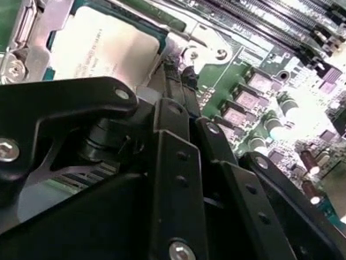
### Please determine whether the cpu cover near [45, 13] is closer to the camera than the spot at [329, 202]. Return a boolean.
true

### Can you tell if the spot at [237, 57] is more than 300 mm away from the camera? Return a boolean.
false

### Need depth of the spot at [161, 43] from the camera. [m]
Roughly 0.150 m.

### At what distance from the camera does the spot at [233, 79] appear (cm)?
Close to 16.8 cm.

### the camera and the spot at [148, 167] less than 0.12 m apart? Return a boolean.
true

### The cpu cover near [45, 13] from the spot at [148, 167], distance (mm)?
Roughly 92 mm.

